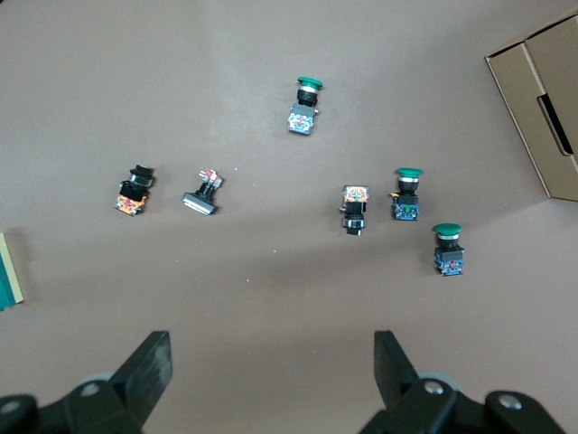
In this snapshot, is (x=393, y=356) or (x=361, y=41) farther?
(x=361, y=41)

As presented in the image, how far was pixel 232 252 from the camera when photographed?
57.0 cm

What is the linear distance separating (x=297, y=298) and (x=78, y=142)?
430mm

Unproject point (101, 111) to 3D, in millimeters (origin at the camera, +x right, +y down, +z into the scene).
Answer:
(-294, -165, 537)

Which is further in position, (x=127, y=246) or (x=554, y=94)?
(x=127, y=246)

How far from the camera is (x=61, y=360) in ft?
2.01

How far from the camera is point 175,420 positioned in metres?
0.63

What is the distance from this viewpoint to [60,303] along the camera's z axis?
59.4 cm

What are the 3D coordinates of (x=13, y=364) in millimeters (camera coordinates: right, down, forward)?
(-493, 260, 616)

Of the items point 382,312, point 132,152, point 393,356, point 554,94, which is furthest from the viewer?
point 382,312

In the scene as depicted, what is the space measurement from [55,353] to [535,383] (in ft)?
2.75

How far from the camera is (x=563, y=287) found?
566 mm

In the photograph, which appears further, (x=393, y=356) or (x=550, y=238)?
(x=550, y=238)

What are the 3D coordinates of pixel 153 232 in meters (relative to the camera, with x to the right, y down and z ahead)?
(-0.225, 0.023, 0.568)

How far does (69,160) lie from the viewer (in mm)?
551

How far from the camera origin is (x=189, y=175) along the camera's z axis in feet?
1.80

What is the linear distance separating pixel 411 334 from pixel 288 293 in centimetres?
21.9

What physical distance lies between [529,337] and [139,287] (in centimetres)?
66.1

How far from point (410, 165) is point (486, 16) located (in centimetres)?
23.4

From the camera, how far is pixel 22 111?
540 millimetres

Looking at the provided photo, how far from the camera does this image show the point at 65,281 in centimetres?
58.7

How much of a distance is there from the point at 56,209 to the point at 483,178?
0.68 meters

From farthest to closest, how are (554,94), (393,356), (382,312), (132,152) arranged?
(382,312), (132,152), (554,94), (393,356)
